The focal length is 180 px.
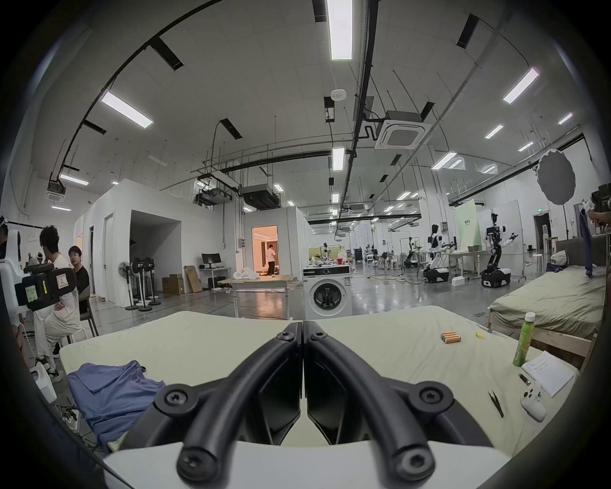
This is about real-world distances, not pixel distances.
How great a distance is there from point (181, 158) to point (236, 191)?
3.142 m

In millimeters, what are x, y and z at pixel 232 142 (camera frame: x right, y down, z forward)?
(-2724, -3831, 5718)

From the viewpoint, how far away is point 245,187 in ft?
19.983

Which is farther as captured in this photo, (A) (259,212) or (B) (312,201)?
(B) (312,201)

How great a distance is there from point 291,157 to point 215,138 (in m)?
3.167

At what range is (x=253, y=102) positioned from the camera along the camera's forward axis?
13.089 feet

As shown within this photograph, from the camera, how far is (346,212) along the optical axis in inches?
348.42

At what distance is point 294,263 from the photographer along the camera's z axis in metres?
7.264

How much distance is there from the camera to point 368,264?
8306 millimetres

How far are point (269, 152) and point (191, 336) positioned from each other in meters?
7.163

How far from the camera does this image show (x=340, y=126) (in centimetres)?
534.0

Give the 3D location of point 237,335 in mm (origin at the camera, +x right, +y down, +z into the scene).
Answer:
(-382, 505, 890)

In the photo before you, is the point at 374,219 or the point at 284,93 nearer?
the point at 284,93

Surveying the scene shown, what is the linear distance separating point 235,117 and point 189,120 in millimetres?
1508

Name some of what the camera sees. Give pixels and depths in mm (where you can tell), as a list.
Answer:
- crumpled blue shirt [109, 393]
- pale green bed [380, 334]: 779 mm
- bottle [523, 339]

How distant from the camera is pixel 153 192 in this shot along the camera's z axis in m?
3.829

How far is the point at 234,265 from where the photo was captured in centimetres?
673.5

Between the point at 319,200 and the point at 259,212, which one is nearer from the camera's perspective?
the point at 259,212
